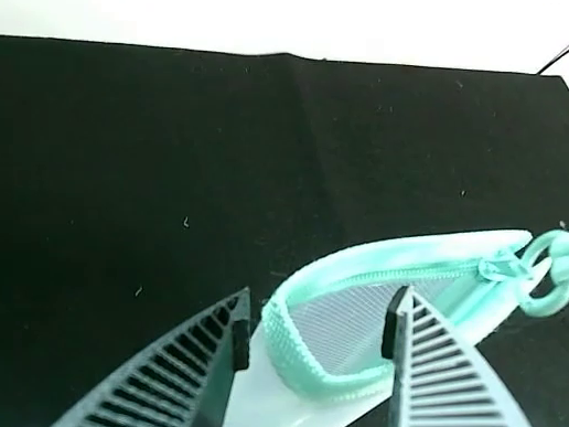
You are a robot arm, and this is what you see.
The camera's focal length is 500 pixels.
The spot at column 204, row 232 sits 33.3cm from the camera.
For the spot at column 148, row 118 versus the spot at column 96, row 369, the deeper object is the spot at column 148, row 118.
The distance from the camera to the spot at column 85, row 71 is 35.0cm.
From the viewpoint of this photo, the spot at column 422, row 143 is 43.9cm away.
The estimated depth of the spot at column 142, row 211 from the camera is 32.4cm.
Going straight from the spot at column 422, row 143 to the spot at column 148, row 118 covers 23.2cm.
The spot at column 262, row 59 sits 41.2cm from the camera.
